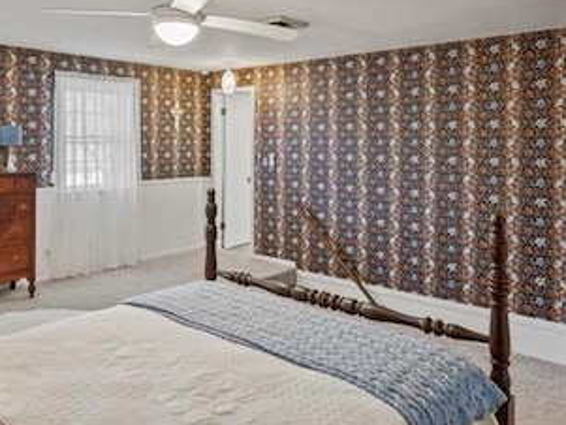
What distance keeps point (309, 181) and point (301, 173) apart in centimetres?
13

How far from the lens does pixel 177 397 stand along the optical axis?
161 centimetres

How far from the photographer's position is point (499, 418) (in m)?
2.23

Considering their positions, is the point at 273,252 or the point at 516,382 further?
the point at 273,252

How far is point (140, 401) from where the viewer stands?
1580 mm

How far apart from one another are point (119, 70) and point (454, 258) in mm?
3998

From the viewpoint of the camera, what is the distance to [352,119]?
5.34m

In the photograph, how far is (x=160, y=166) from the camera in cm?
651

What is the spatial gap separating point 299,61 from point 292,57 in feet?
0.60

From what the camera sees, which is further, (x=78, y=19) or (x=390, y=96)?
(x=390, y=96)

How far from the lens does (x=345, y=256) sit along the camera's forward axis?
5.54 meters

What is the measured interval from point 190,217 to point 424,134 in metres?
3.31

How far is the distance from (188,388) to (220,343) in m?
0.36

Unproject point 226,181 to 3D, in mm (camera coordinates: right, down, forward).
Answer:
(-789, -445, 7213)

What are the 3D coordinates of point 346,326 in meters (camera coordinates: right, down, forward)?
(0.24, 0.43, 2.18)

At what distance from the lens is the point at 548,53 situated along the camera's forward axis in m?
4.20

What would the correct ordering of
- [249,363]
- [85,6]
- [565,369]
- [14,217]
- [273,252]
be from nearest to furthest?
[249,363]
[85,6]
[565,369]
[14,217]
[273,252]

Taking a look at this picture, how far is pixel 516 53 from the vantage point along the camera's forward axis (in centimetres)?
434

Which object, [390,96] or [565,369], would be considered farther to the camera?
[390,96]

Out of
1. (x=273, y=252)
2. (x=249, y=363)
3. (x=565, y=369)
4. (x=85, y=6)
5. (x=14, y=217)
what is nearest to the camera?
(x=249, y=363)

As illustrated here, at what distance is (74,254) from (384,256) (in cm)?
320

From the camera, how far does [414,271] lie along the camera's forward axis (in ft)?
16.7

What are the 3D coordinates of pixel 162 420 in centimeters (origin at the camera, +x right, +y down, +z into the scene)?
(-33, 55, 149)
